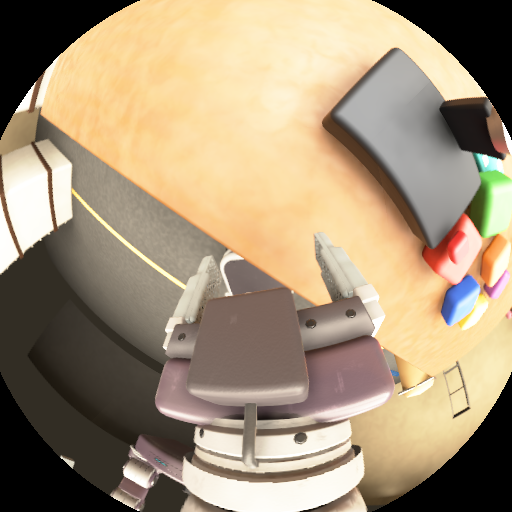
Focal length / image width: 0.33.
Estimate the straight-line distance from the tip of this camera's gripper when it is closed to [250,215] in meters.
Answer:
0.059

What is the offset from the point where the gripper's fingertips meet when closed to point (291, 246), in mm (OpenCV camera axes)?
(35, -12, 44)

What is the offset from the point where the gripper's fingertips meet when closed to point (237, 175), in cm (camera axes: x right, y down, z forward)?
(-2.8, -8.7, 0.9)

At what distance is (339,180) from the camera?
0.149m

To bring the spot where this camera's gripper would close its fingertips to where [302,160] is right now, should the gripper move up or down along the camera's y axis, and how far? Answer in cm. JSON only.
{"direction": "up", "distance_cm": 9.6}

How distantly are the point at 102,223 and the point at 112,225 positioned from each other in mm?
212

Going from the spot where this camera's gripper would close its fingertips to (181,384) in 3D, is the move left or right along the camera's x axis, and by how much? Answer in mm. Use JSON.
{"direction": "left", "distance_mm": 38}

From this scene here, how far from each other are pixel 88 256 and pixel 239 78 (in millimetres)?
3082

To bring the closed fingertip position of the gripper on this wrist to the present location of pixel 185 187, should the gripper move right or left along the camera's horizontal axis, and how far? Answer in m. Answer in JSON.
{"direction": "left", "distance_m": 0.094}

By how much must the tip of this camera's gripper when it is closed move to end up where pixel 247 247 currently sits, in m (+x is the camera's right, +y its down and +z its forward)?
(-0.019, -0.011, 0.056)

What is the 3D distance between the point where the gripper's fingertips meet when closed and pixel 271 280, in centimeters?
79.0

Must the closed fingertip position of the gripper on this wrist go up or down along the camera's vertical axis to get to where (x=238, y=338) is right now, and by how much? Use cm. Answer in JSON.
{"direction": "down", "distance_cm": 2.2}

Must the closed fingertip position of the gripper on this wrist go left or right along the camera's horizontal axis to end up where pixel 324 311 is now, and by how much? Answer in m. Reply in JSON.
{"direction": "right", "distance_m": 0.021}

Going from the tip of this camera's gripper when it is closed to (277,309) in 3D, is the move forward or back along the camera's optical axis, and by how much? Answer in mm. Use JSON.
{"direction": "back", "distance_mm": 110}

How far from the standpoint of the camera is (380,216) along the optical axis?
0.516 ft

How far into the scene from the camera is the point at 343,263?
0.329ft

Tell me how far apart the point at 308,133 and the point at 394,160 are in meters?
0.085

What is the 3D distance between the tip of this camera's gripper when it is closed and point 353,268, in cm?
8.3

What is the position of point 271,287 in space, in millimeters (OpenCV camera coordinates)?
(89, 181, 961)

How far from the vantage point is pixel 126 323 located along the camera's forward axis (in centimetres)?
269.1
